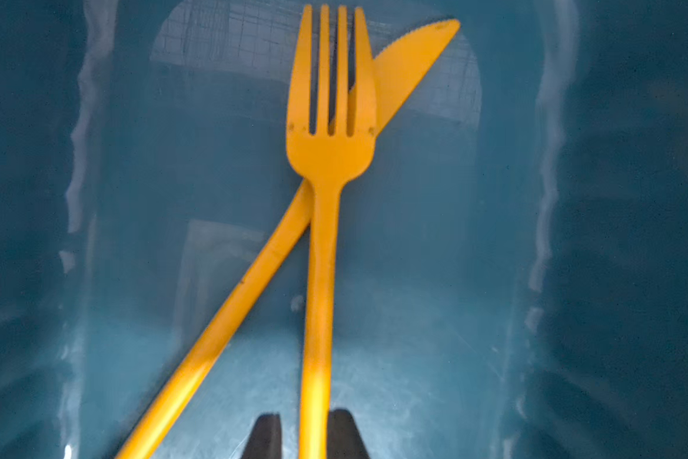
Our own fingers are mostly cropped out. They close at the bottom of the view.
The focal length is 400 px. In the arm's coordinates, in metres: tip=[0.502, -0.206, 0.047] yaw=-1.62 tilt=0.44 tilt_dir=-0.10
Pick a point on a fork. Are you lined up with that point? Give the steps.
Fork: pixel (330, 154)
Going straight down, the gripper lands at: (290, 388)
Gap right in the picture ≈ 0.011 m
Gap up in the picture ≈ 0.065 m
Picture right, in the arm's axes = (cos(yaw), sin(yaw)) = (cos(-1.62), sin(-1.62)) = (-0.049, -0.999)
Picture up, in the arm's axes = (-sin(yaw), cos(yaw)) = (0.999, -0.049)
Move = gap right × picture right + gap up × picture up = 0.011 × (-0.049, -0.999) + 0.065 × (0.999, -0.049) = (0.064, -0.014) m
Target = tip + move = (0.502, -0.206) + (0.064, -0.014) = (0.566, -0.220) m
Length of the move = √(0.064² + (-0.014)²) = 0.066 m
Lined up (within 0.02 m)? 0.066 ≥ 0.02, so no
